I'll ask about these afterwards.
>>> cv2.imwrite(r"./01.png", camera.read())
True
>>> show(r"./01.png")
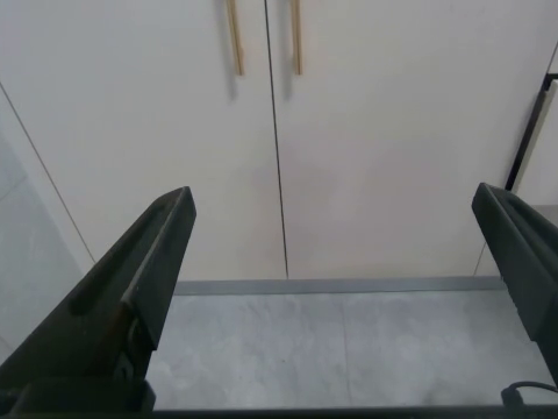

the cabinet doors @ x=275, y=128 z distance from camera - 57.4 cm
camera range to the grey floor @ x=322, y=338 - 80.8 cm
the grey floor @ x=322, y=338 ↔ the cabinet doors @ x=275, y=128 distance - 47.2 cm
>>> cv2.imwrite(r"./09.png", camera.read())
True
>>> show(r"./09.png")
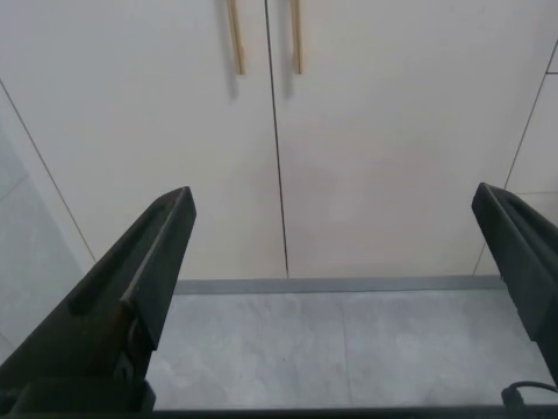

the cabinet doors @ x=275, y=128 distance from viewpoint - 57.5 cm
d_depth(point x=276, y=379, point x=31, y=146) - 13.9 cm
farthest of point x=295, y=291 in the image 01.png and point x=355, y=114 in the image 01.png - Point x=295, y=291 in the image 01.png
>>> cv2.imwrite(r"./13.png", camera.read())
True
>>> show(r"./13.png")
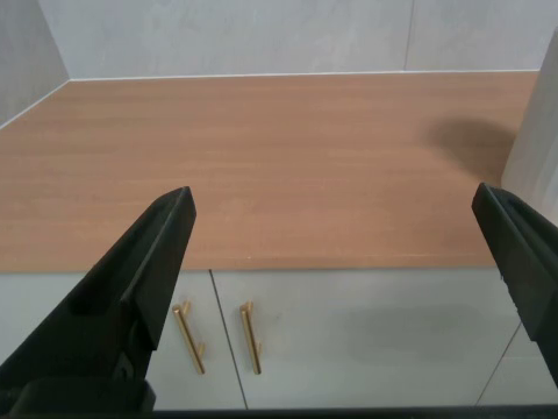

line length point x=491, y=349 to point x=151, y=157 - 54.2 cm
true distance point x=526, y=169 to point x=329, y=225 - 22.0 cm
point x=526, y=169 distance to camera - 38.7 cm
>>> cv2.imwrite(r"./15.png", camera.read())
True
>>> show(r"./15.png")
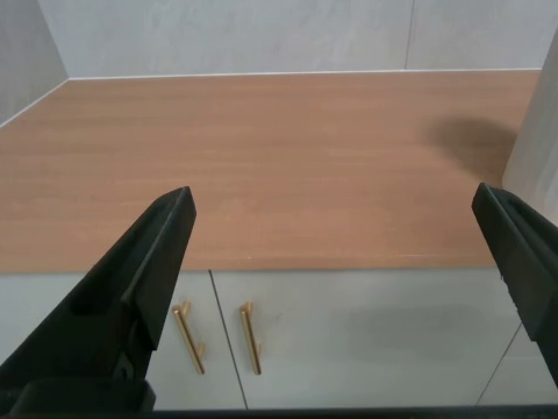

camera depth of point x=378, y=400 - 60.1 cm
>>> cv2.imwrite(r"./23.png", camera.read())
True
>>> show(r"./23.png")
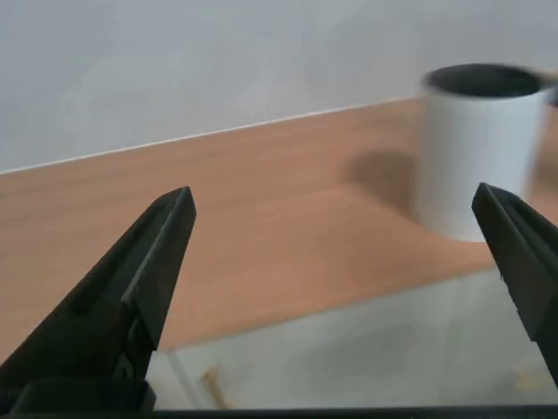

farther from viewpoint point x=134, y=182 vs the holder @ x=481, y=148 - Point x=134, y=182
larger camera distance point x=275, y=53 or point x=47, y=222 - Point x=275, y=53
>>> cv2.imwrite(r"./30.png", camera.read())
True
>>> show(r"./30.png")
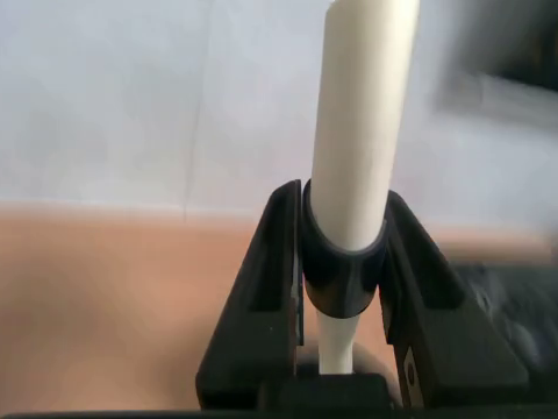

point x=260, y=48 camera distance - 53.5 cm
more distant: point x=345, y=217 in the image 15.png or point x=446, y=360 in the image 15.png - Point x=446, y=360 in the image 15.png
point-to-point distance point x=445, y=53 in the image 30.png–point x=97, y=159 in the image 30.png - 56.4 cm
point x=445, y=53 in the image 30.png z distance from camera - 58.6 cm
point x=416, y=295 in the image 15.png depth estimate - 41.2 cm
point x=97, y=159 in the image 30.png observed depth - 58.8 cm
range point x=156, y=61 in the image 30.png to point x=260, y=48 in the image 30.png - 14.2 cm
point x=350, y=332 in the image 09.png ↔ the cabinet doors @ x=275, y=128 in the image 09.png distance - 48.0 cm
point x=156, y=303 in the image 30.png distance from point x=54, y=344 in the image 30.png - 13.4 cm
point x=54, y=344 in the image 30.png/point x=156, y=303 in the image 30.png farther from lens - Point x=156, y=303 in the image 30.png
